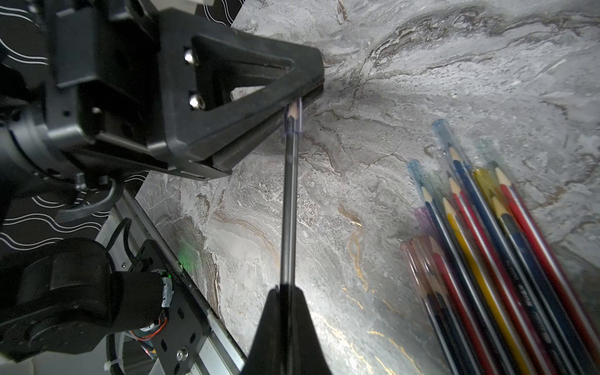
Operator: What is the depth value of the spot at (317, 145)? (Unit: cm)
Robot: 25.0 centimetres.
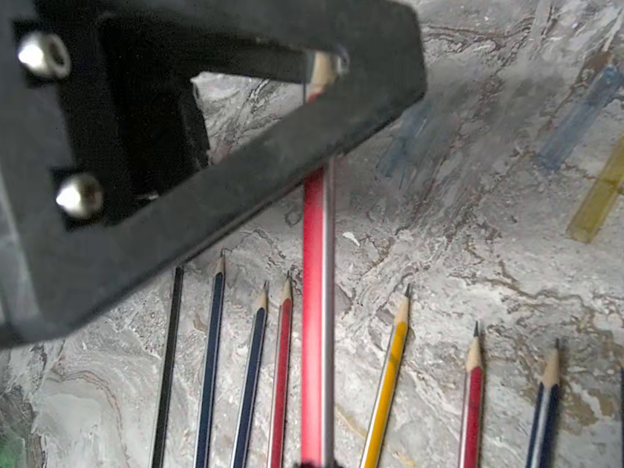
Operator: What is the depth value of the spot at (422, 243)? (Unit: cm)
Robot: 23.1 centimetres.
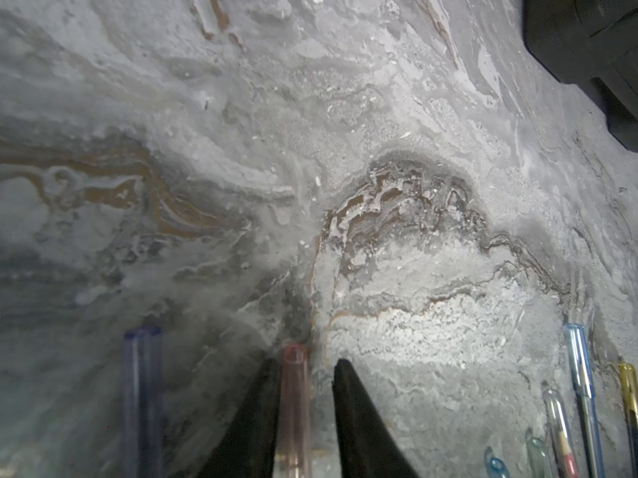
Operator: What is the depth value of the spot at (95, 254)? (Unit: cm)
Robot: 7.6 centimetres.
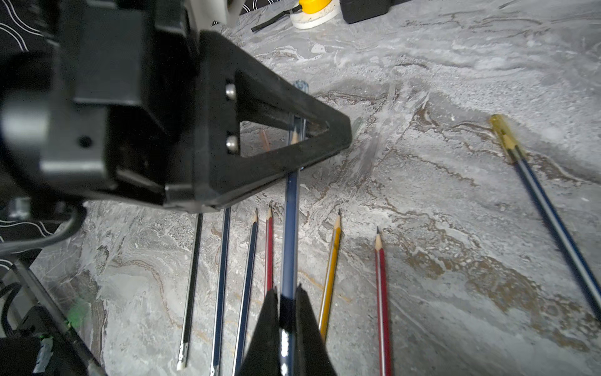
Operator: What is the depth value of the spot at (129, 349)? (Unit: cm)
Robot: 23.8 centimetres.
